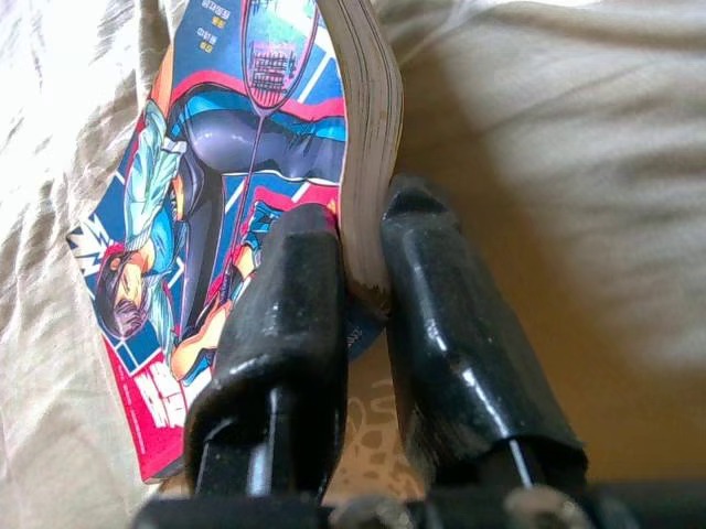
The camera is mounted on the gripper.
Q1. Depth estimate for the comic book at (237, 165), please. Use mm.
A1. 152 mm

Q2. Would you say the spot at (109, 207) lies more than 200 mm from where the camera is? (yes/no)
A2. Yes

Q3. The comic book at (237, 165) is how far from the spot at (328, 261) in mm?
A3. 100 mm

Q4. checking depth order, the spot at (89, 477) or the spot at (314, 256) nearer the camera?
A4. The spot at (314, 256)

